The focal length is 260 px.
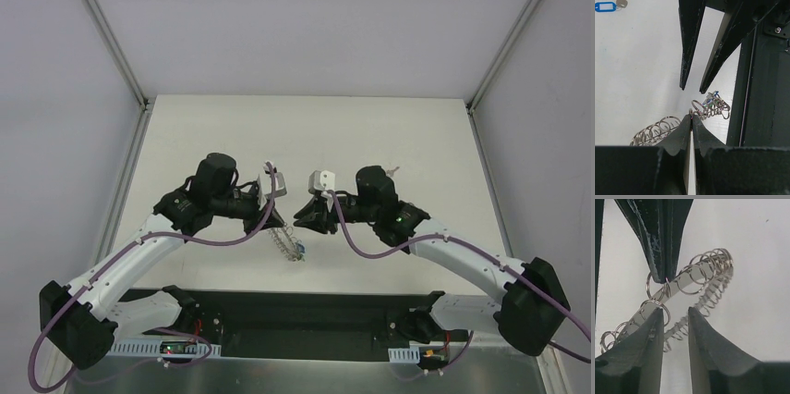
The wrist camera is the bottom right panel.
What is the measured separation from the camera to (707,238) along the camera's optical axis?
409 mm

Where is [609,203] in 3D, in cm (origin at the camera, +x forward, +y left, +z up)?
(42.8, 14.0, 15.8)

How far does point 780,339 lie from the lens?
35.5 cm

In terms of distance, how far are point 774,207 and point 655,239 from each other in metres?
0.361

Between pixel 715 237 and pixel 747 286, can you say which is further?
pixel 715 237

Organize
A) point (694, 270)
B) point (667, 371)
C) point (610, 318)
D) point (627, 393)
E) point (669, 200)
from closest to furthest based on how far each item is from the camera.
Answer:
point (627, 393) → point (669, 200) → point (694, 270) → point (667, 371) → point (610, 318)

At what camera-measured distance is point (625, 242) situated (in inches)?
15.72

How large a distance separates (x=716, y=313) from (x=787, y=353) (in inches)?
4.11

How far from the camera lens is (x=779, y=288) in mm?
383

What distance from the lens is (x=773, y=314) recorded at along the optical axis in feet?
1.203

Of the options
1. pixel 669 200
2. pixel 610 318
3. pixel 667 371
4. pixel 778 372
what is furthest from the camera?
pixel 610 318

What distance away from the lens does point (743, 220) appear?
0.426 m

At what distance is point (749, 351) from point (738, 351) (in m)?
0.266

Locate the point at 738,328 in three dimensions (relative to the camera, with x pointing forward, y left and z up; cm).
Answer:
(35.6, -6.1, -4.3)

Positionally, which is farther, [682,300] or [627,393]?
[682,300]

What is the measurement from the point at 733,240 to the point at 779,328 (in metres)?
0.150

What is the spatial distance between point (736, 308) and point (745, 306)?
1.3 centimetres

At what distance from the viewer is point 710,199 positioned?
44.0cm

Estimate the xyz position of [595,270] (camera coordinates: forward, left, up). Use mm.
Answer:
(384, 147, 39)

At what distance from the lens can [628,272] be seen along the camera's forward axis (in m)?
0.380

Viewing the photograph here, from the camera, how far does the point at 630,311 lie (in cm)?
35.7

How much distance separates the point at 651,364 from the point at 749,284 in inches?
12.02

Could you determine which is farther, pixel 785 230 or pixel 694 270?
pixel 785 230
